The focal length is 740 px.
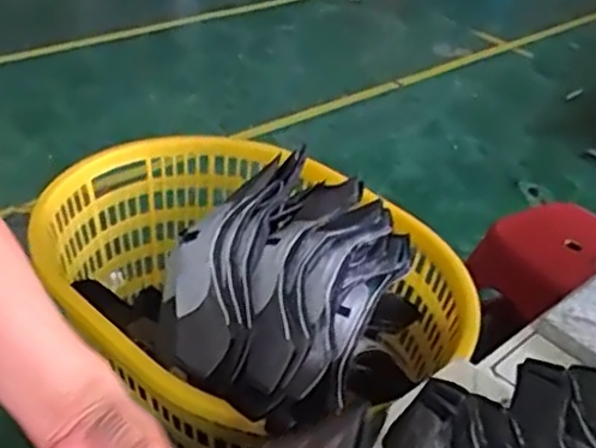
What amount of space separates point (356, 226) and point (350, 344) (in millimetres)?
142

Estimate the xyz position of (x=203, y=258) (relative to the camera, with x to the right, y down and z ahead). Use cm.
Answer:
(-10.0, 3.8, 78.1)

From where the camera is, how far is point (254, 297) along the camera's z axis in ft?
2.434

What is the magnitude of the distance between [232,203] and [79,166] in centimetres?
37.8

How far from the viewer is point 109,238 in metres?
1.211

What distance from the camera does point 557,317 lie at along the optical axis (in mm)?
871

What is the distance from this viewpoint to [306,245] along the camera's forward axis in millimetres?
781

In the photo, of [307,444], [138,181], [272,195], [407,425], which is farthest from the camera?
[138,181]

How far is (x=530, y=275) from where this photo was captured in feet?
4.808

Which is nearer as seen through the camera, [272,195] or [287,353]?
[287,353]

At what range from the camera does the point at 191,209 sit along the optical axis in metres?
1.237

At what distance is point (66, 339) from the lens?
42.0cm

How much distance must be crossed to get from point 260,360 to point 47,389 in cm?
32.8

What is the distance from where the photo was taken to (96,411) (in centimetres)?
40.0

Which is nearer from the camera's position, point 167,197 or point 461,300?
point 461,300

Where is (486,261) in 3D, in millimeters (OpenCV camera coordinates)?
(394, 80, 1561)

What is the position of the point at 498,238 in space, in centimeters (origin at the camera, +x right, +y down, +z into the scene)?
(42.3, 3.3, 157.9)

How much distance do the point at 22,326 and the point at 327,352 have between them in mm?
346

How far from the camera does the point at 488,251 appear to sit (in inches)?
61.47

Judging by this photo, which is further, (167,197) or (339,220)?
(167,197)

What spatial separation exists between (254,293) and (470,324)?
33.2cm

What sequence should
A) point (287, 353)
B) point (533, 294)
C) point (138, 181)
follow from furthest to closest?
point (533, 294), point (138, 181), point (287, 353)
